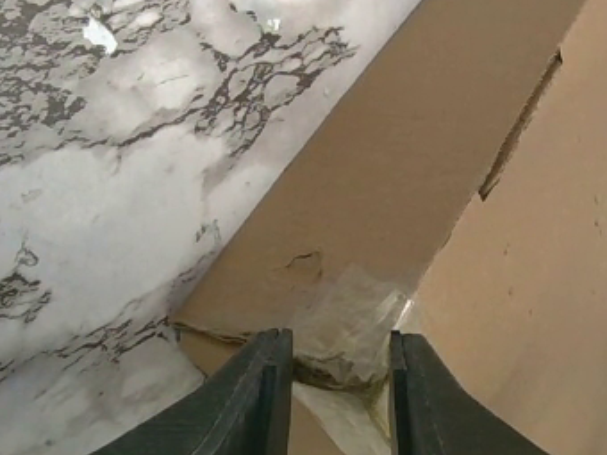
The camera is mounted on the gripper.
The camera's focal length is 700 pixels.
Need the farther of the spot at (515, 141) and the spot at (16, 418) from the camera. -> the spot at (515, 141)
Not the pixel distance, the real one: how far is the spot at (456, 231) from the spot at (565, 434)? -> 12.5 cm
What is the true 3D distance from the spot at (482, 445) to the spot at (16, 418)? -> 11.0 cm
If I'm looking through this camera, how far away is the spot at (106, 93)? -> 16.0 cm
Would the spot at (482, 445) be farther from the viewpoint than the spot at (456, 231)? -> no
